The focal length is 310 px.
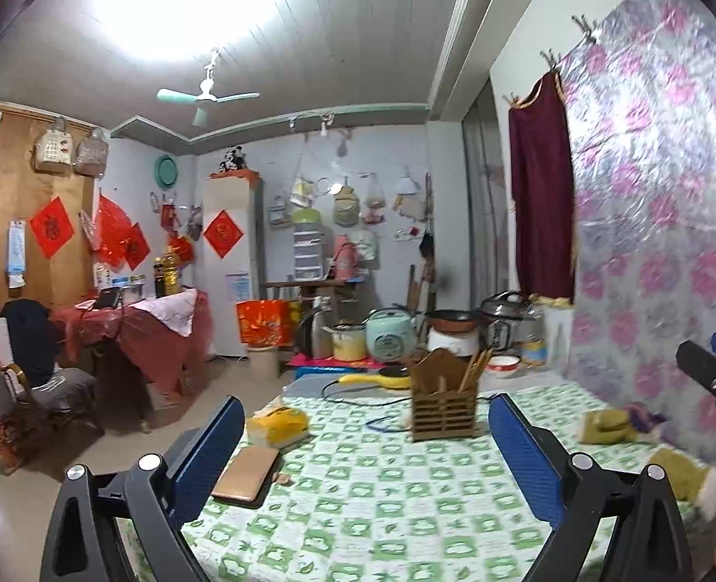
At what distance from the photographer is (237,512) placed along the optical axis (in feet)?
1.145

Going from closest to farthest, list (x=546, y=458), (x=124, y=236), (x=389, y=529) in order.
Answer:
1. (x=546, y=458)
2. (x=389, y=529)
3. (x=124, y=236)

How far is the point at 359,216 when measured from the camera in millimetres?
2800

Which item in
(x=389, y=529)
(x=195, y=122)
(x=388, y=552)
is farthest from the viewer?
(x=195, y=122)

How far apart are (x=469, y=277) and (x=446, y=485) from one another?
94.78 inches

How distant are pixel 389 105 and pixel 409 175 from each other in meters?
0.706

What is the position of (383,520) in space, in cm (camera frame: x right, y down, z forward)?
(3.5, 33.2, 35.0)

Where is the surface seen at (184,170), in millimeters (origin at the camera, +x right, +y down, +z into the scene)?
(-1944, -1382, 2833)

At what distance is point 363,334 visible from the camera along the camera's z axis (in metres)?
1.323

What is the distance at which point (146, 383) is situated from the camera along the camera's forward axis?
1639 mm

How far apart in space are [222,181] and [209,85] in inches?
55.27

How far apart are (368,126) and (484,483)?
9.879 ft

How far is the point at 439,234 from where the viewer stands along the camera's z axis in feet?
8.438

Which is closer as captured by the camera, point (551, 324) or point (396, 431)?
point (396, 431)

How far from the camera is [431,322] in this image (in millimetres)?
1237

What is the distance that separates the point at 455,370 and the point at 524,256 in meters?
0.940

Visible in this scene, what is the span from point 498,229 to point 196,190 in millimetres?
3182

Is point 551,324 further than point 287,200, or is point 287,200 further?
point 287,200

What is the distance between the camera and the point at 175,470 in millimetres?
60

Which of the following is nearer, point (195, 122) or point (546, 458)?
point (546, 458)

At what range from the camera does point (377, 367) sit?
1256 millimetres

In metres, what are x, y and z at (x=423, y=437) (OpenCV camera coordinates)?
(0.141, 0.317, 0.596)

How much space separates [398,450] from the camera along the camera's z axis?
56.1 cm
